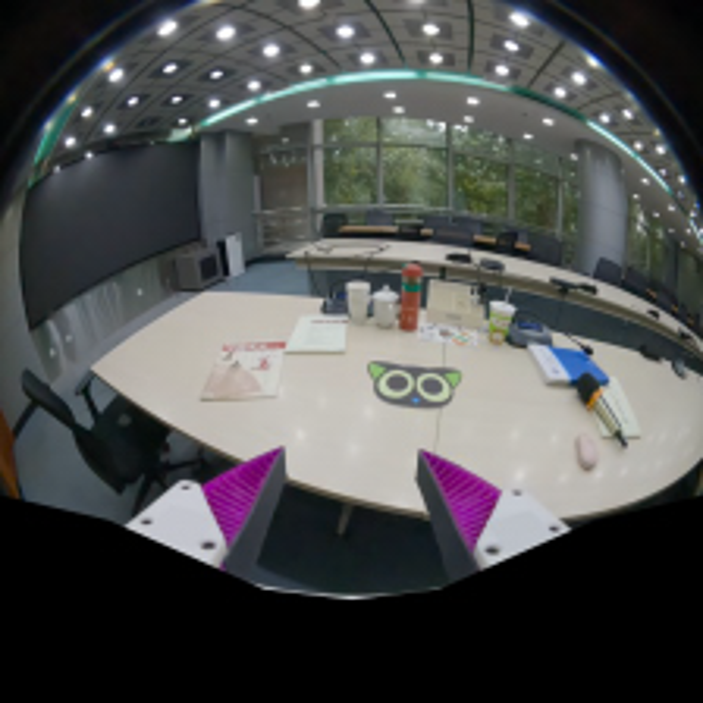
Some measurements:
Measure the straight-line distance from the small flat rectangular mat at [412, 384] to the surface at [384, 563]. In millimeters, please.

I get 771 mm.

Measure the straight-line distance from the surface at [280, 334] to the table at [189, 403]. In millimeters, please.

I get 407 mm.

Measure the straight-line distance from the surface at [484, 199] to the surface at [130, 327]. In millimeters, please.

I get 6506 mm.

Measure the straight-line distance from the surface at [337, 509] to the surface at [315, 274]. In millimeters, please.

I get 2016 mm.

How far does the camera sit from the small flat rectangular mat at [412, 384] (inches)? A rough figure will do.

It's 27 in away.

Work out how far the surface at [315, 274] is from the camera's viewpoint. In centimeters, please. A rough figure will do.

Approximately 248 cm.

